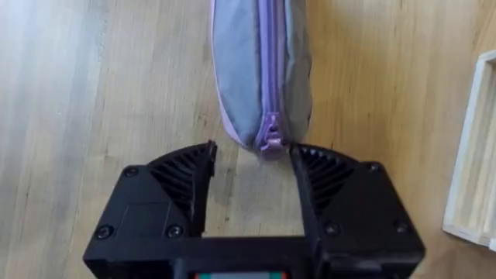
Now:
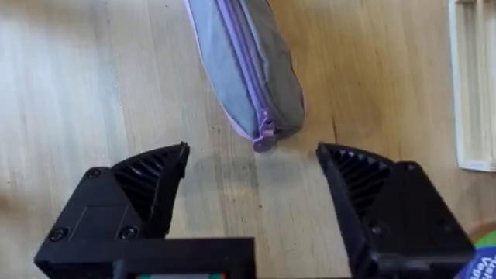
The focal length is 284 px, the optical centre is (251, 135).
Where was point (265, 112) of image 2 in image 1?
[273, 117]
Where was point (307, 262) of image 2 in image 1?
out of view
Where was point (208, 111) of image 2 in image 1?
[200, 98]
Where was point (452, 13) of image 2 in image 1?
[478, 72]
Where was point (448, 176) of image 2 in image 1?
[430, 236]
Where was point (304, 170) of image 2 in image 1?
[287, 192]
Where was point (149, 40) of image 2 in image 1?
out of view
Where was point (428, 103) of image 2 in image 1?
[430, 155]
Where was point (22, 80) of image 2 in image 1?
out of view
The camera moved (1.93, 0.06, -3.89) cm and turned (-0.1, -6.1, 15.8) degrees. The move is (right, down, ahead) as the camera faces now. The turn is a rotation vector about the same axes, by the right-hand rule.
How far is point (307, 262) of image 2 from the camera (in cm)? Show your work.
In image 1: out of view, so can't triangulate
Depth ≈ 30.4 cm
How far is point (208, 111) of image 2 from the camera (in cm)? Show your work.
In image 1: (200, 98)
Lens distortion: small
Corrected for the turn = (200, 98) rotated by (0.1, 6.1, -15.8) degrees = (222, 109)
Shift in x = 222 - 208 = 14 px
Pixels from centre = 222 - 251 = -29 px
Depth = (focal length * move right - pixels from centre * move ahead) / shift = (284 * 1.93 - (-29) * (-3.89)) / 14 = (548.12 - 112.81) / 14 = 435.31 / 14 = 31.1 cm
